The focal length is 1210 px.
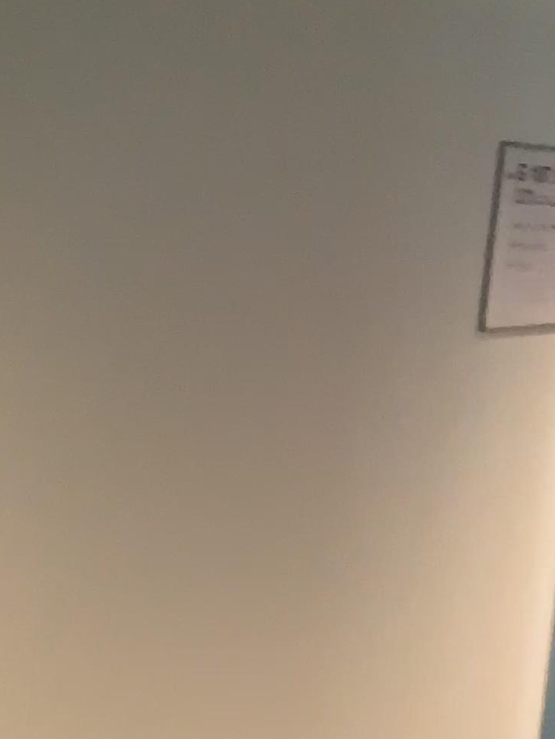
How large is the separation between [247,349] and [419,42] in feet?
1.24

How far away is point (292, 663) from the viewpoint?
126 centimetres

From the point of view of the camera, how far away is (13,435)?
0.94 metres

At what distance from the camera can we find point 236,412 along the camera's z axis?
1.13m

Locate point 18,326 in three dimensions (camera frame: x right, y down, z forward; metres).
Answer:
(-0.20, -0.03, 0.93)

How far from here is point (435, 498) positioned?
55.3 inches

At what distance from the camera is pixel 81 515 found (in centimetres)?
101

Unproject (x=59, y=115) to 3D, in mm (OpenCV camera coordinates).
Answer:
(-166, -192, 928)

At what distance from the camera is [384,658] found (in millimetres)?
1374

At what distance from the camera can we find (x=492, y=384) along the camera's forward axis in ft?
4.79

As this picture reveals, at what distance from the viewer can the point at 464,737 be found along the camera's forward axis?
1.55 m

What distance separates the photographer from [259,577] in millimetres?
1195

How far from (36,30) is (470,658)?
0.97 meters

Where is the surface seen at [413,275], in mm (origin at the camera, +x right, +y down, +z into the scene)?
(145, -100, 1308)
